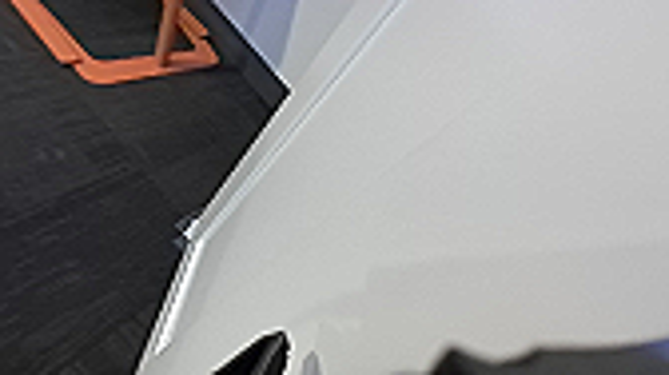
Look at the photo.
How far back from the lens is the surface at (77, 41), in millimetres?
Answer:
The depth is 881 millimetres.
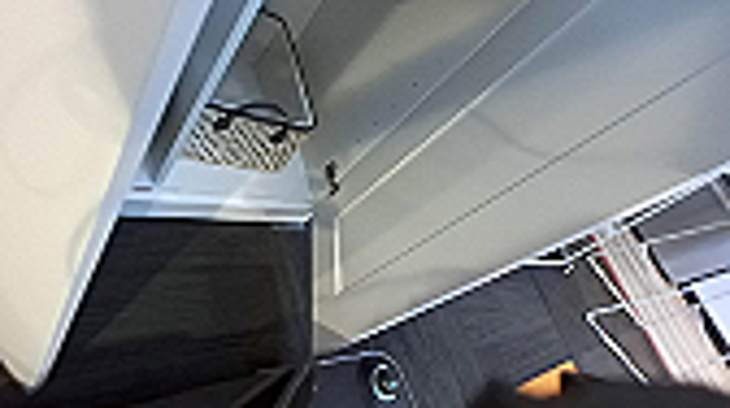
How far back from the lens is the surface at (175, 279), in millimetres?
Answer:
The depth is 819 millimetres.
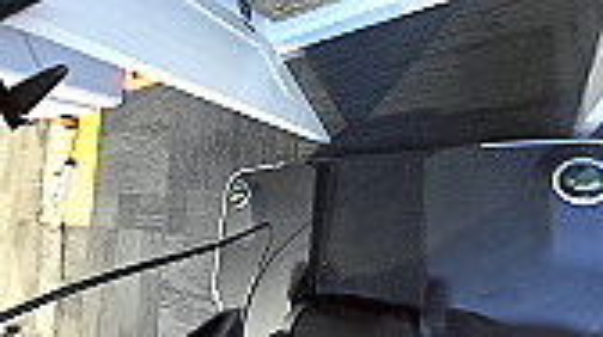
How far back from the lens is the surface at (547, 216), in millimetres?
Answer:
The depth is 385 millimetres.
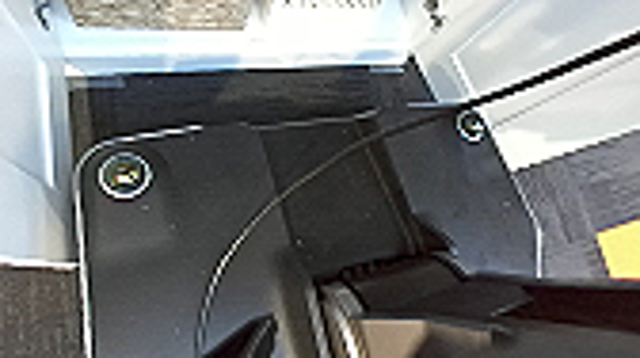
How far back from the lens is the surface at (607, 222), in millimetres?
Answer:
The depth is 1095 millimetres.
